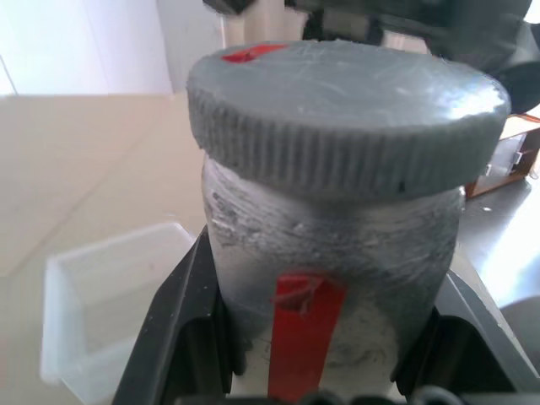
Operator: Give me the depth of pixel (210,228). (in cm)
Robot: 6.1 cm
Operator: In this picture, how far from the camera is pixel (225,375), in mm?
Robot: 67 mm
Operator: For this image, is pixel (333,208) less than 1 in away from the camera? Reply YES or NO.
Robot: NO
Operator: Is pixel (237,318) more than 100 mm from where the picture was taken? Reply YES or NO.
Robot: NO
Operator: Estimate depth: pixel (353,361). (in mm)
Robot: 62 mm
